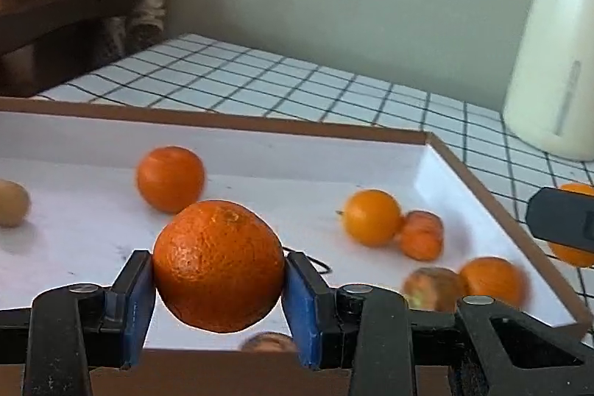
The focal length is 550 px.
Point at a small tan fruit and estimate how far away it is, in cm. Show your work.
Pixel: (5, 202)
Edge pixels: (5, 179), (5, 229)
Span in pixels = 229 - 179 = 50 px
Actual span ≈ 2.8 cm
Distance = focal length × actual span / span in pixels = 550 × 2.8 / 50 = 30.8 cm
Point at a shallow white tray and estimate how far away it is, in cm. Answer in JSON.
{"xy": [442, 173], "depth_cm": 36.6}
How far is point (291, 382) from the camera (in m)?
0.188
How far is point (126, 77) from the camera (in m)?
0.561
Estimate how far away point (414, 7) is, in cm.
65.3
